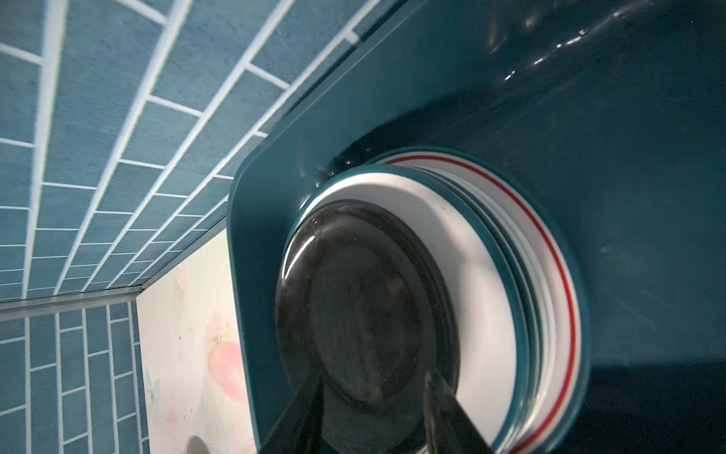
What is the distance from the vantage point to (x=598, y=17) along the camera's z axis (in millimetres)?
127

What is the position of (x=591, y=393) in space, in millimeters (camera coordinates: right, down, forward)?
(119, 78, 136)

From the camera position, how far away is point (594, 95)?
13.5cm

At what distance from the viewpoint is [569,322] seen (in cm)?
12.0

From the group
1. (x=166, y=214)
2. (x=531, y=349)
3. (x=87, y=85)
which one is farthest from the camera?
(x=166, y=214)

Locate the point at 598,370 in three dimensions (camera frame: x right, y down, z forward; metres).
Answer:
(0.122, 0.066, 0.135)

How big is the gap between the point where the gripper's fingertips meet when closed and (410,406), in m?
0.06

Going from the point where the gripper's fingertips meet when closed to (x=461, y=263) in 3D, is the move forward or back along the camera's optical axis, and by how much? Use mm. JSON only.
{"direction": "forward", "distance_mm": 32}

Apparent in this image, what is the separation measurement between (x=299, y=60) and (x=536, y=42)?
0.501 ft

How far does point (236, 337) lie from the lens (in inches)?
14.19

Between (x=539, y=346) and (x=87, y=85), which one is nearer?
(x=539, y=346)

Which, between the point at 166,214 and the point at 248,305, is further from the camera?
the point at 166,214

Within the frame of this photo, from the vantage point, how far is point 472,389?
0.12 meters

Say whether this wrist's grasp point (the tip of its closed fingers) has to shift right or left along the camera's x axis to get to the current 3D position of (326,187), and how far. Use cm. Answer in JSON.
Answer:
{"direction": "left", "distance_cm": 2.8}

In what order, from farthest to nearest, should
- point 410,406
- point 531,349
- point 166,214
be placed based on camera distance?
point 166,214, point 410,406, point 531,349

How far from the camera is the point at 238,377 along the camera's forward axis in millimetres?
357

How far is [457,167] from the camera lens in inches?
5.93

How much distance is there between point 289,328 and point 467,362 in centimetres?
12.6

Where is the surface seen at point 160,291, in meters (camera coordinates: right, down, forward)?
(-0.449, 0.110, 0.548)

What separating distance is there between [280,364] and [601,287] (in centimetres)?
23.0

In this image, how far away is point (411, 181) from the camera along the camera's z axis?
142 mm

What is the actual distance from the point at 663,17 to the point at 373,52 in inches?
5.37

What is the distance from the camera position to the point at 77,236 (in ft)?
1.15

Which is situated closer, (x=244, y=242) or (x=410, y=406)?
(x=410, y=406)

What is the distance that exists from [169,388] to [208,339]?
0.22 m

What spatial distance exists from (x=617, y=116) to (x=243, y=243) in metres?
0.26

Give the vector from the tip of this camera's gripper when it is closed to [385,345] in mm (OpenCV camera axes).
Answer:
(10, 7, 51)
